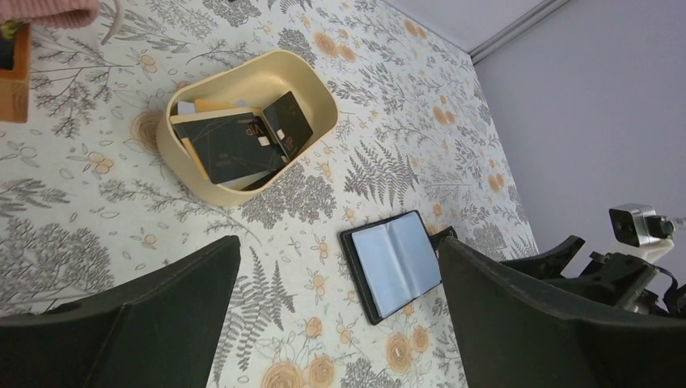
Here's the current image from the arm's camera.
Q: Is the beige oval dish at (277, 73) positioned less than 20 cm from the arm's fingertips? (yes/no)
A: No
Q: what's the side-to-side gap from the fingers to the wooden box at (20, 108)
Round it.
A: About 0.20 m to the left.
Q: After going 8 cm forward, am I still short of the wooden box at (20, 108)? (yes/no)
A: Yes
